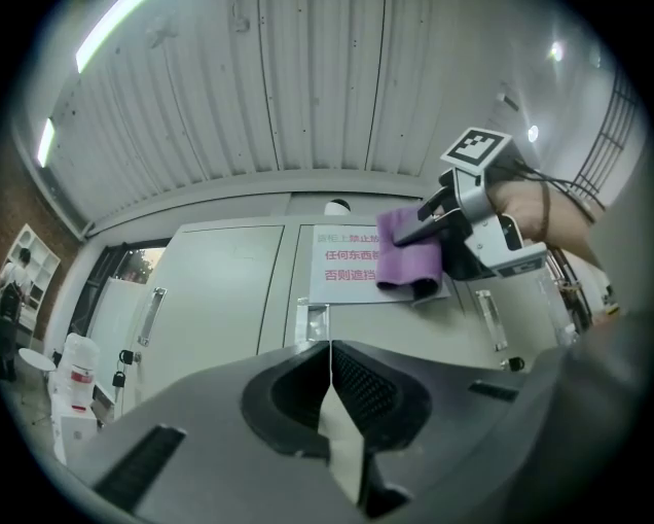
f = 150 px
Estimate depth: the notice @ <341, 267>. Somewhere near 0.232 meters.
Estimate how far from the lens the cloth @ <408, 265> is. I'd say 0.186 meters.
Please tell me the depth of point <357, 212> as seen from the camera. Roughly 1.057 meters.
